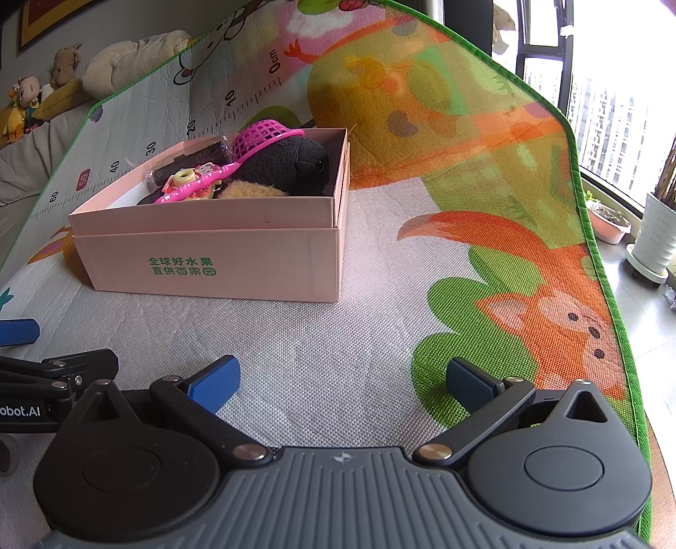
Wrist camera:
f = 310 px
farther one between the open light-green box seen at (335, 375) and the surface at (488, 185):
No open light-green box visible.
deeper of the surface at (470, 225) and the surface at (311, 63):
The surface at (311, 63).
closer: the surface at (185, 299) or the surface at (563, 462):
The surface at (563, 462).
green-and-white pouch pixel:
Not in frame.
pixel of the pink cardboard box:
(211, 258)
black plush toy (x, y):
(292, 163)
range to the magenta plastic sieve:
244 millimeters.
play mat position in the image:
(330, 338)
